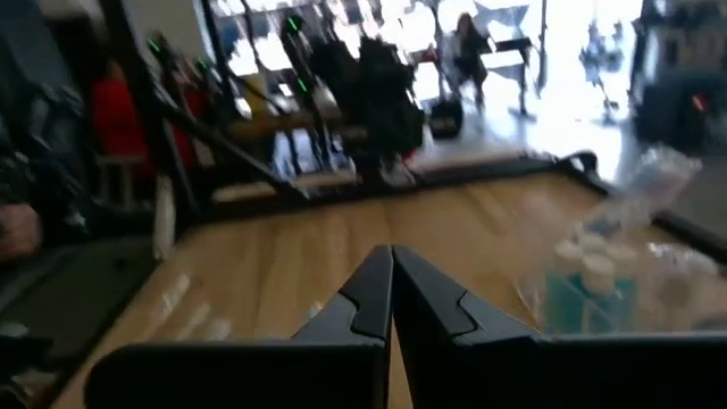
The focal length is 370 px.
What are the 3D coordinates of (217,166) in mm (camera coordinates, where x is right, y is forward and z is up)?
(-653, 1672, 154)

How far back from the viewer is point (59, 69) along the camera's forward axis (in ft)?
9.457

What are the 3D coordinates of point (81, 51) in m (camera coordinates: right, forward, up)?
(-2.380, 3.102, 1.262)

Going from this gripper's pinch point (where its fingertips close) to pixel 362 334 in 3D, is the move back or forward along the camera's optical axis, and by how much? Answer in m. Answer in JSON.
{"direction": "back", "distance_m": 0.050}

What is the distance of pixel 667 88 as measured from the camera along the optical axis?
9.070 ft

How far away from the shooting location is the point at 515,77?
3918 mm

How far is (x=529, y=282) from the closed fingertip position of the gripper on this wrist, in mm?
375

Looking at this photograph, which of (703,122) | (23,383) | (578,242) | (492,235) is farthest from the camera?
(703,122)

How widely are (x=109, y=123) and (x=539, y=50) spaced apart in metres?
3.856

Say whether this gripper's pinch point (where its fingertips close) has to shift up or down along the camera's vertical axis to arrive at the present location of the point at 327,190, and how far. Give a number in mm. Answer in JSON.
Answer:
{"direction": "up", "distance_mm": 38}

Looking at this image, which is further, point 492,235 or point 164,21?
point 164,21

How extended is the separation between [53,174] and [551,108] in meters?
4.312

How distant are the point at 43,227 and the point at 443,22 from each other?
153.53 inches

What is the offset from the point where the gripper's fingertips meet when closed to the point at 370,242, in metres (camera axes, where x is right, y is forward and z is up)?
(0.004, 0.451, -0.045)

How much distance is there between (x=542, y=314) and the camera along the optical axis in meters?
0.364

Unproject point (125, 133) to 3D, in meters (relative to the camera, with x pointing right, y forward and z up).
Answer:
(-1.175, 1.824, 0.333)

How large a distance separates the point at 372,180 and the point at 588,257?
1.514ft

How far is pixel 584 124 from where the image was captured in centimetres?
359.1

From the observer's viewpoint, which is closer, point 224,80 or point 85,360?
point 85,360

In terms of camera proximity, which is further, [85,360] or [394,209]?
[394,209]

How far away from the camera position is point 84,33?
309.8 cm

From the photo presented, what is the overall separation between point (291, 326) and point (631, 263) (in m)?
0.329

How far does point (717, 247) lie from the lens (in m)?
0.423

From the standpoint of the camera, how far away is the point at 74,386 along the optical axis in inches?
14.56

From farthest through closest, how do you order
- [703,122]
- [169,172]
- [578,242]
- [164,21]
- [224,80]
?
1. [164,21]
2. [703,122]
3. [224,80]
4. [169,172]
5. [578,242]

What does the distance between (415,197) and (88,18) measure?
3.723 metres

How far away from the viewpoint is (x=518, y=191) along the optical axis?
0.651 m
